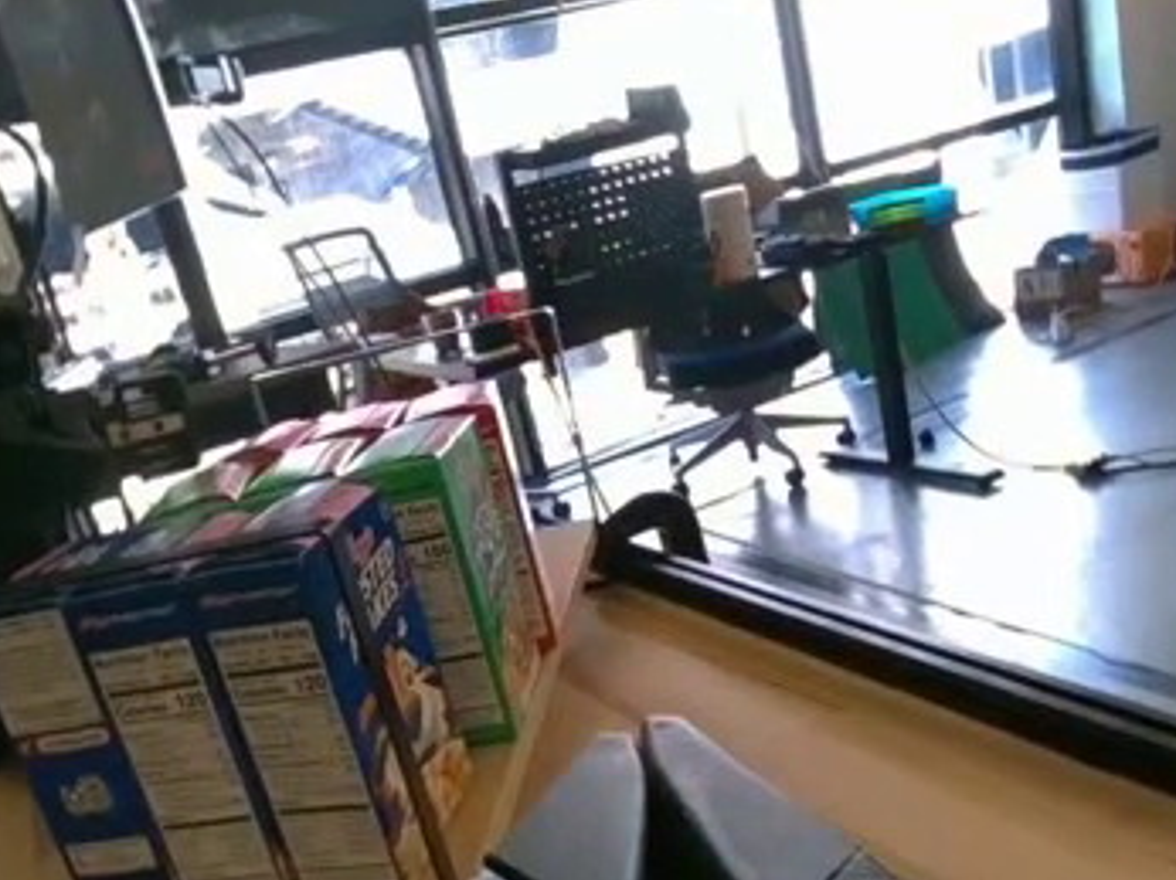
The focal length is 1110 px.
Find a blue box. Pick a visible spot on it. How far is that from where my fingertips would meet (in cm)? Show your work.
Where the fingertips would meet: pixel (643, 761), depth: about 10.9 cm
Blue box: pixel (294, 650), depth: about 33.2 cm
Forward = object depth - fingertip depth = 33.2 - 10.9 = 22.3 cm
Right of the fingertips: about -8.3 cm
Down from the fingertips: about 0.5 cm
Total distance = sqrt(forward^2 + right^2 + down^2) = sqrt(22.3^2 + (-8.3)^2 + 0.5^2) = 23.8 cm
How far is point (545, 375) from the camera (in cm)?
271.5
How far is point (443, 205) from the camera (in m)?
3.654
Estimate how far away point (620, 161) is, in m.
2.524
